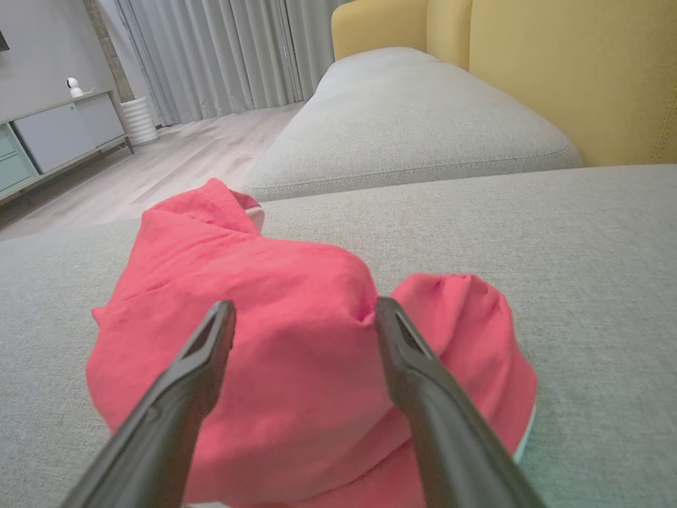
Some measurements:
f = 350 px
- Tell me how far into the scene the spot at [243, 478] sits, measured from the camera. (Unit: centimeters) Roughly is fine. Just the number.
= 11
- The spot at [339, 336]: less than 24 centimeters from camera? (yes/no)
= yes
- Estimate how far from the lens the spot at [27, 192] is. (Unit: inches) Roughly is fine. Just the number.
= 88
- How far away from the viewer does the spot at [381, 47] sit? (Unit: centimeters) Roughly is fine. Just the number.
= 251
